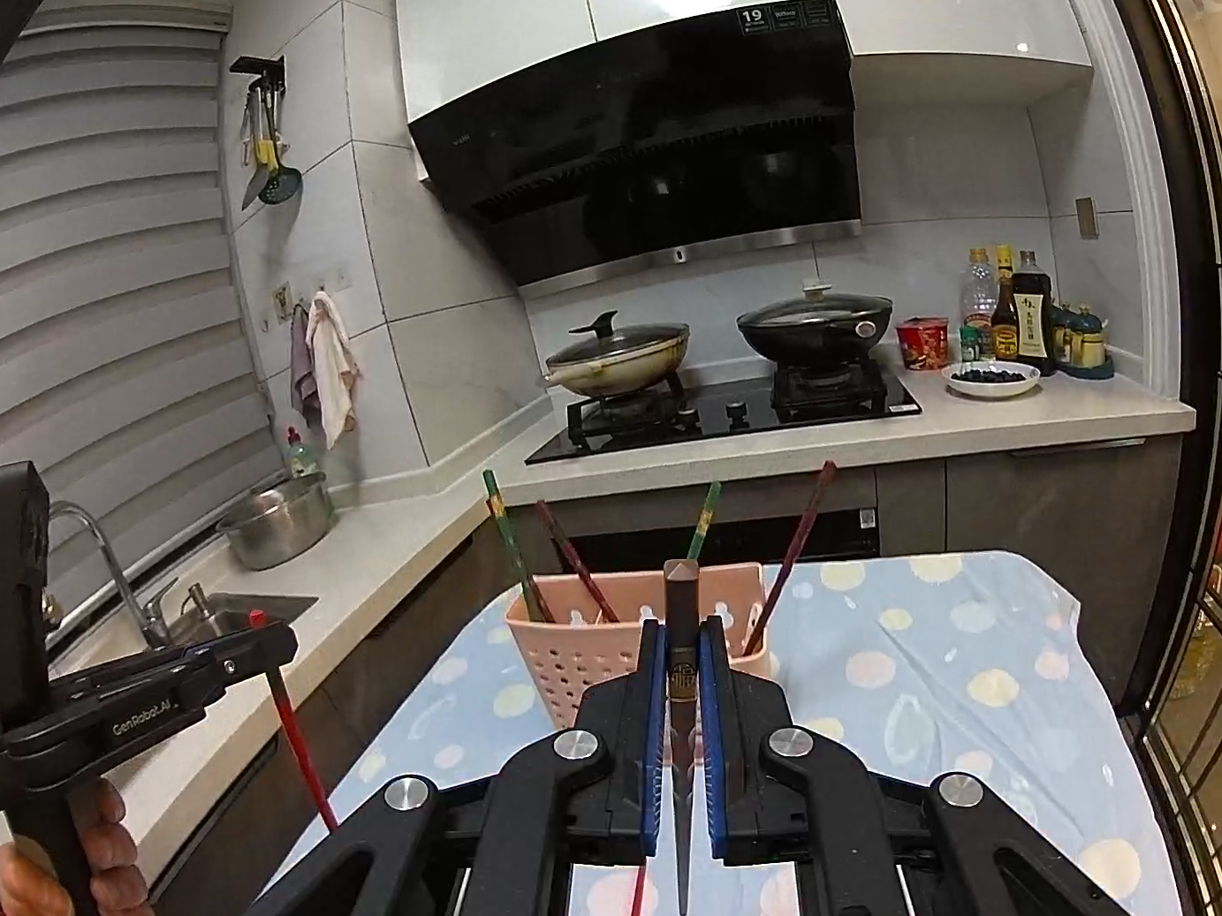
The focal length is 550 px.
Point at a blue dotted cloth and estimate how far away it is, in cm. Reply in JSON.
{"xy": [938, 664], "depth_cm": 43.7}
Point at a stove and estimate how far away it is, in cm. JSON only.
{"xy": [796, 397], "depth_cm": 105.4}
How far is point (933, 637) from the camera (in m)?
0.471
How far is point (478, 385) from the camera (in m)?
1.185
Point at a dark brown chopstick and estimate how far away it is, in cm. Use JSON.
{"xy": [777, 588], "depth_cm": 37.7}
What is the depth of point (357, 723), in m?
0.597
